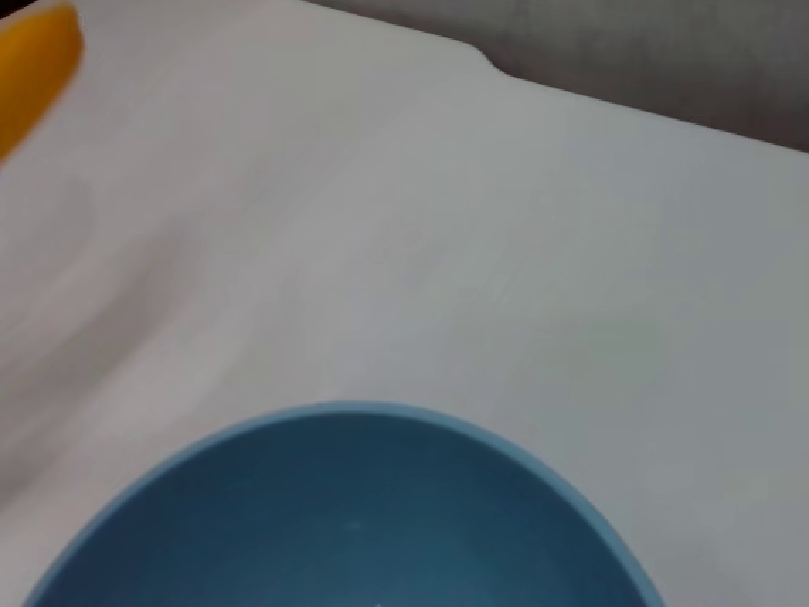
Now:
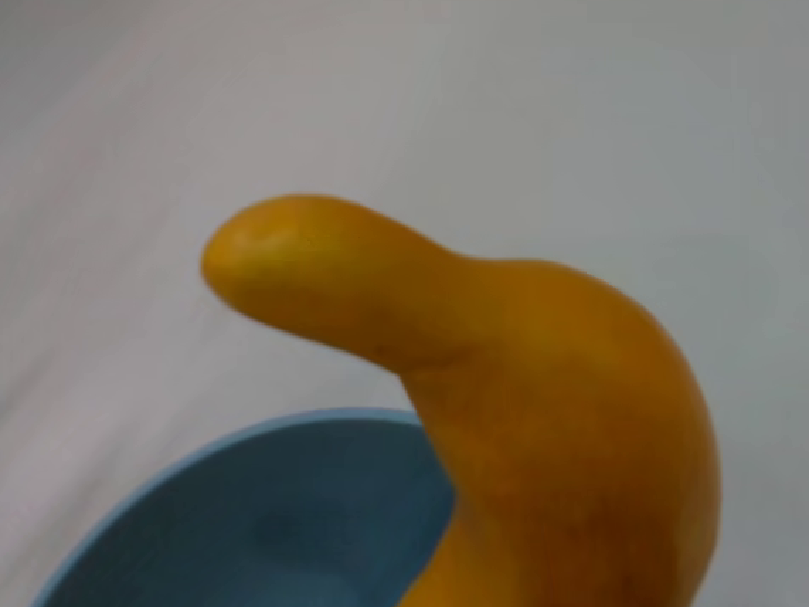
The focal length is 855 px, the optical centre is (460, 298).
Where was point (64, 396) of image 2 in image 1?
[128, 362]
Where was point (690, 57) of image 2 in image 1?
[714, 217]
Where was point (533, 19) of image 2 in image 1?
[591, 146]
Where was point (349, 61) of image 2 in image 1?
[427, 138]
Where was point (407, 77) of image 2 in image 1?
[474, 166]
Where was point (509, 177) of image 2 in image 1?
[543, 276]
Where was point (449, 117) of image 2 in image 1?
[504, 210]
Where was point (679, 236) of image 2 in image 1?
[672, 363]
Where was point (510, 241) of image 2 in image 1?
[533, 330]
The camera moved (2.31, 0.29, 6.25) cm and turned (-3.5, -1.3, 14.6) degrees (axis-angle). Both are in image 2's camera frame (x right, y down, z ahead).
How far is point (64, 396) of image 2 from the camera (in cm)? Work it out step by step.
In image 1: (128, 362)
Lens distortion: small
With the camera's turn undone = (128, 362) rotated by (3.5, 1.3, -14.6) degrees = (172, 388)
Shift in x = 172 - 64 = 108 px
Pixels from centre = 172 - 460 = -288 px
Depth = (focal length · move right - pixels from centre · move ahead) / shift = (855 · 2.31 - (-288) · 6.25) / 108 = (1975.05 - (-1800)) / 108 = 3775.05 / 108 = 35.0 cm
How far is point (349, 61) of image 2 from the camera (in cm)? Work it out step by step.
In image 1: (427, 138)
Lens distortion: small
With the camera's turn undone = (427, 138) rotated by (3.5, 1.3, -14.6) degrees = (400, 95)
Shift in x = 400 - 349 = 51 px
Pixels from centre = 400 - 460 = -60 px
Depth = (focal length · move right - pixels from centre · move ahead) / shift = (855 · 2.31 - (-60) · 6.25) / 51 = (1975.05 - (-375)) / 51 = 2350.05 / 51 = 46.1 cm
